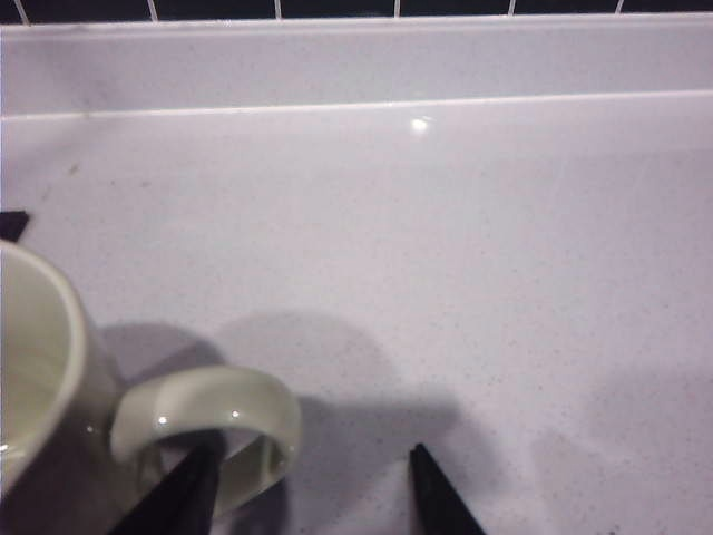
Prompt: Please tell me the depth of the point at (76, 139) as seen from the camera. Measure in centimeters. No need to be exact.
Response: 32 centimeters

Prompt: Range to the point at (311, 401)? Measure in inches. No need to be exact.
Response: 8 inches

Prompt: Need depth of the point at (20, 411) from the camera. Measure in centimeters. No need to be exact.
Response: 17 centimeters

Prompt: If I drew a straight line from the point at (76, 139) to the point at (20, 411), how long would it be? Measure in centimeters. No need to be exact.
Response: 21 centimeters

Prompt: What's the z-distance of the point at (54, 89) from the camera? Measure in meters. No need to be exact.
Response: 0.33 meters

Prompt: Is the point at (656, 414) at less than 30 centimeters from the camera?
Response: Yes

